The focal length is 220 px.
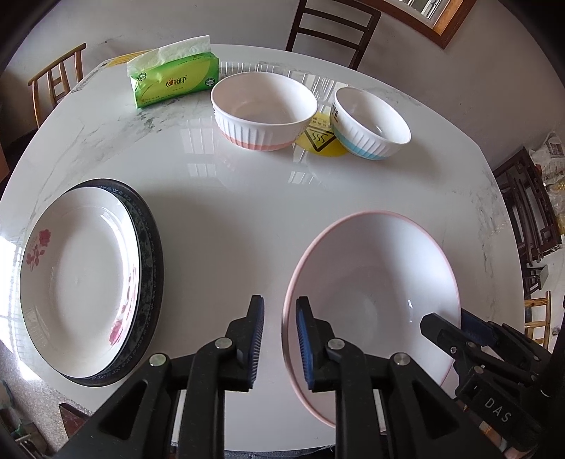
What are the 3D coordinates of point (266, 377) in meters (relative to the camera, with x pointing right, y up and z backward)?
(-0.010, -0.115, -0.160)

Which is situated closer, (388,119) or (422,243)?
(422,243)

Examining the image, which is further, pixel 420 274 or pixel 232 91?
pixel 232 91

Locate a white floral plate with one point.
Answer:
(77, 286)

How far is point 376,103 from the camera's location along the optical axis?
0.808ft

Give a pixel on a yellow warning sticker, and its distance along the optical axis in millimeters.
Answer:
(319, 139), 262 millimeters

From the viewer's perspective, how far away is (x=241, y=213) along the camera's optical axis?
205 millimetres

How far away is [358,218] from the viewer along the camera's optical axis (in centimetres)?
13.5

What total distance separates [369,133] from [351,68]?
0.902 meters

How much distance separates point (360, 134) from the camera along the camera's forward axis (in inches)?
8.25

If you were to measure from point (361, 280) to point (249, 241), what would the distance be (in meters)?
0.105

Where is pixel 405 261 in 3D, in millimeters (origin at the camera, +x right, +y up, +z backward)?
(104, -14, -155)

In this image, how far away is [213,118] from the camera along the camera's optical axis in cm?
24.4

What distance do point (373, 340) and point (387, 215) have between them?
0.353 feet

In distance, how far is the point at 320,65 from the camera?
366 mm

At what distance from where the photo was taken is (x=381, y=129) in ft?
0.880

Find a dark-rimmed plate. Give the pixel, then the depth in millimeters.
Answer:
[152,268], 144 millimeters

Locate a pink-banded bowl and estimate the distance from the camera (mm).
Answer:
(263,109), 238 mm

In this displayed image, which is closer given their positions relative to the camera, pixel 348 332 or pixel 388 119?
pixel 348 332

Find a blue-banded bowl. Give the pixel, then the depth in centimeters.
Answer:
(371, 123), 26.9 centimeters

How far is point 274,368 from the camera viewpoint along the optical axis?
0.540 ft

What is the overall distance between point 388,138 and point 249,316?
306mm

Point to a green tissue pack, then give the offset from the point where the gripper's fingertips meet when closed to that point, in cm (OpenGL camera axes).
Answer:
(173,81), offset (-14.7, 26.3, -8.3)
